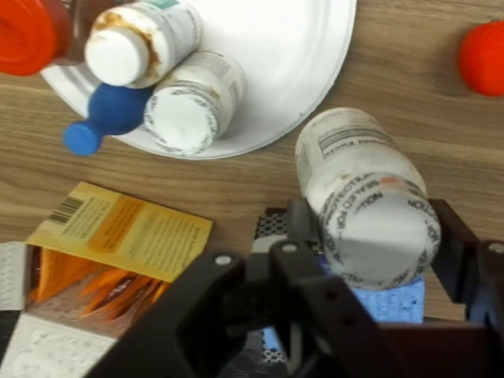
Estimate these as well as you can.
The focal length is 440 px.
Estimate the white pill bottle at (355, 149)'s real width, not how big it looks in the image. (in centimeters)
4.1 centimeters.

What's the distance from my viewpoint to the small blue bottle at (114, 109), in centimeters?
23.2 centimeters.

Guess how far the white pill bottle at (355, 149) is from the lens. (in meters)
0.163 meters.

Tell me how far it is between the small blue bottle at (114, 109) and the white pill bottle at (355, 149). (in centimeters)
13.8 centimeters.

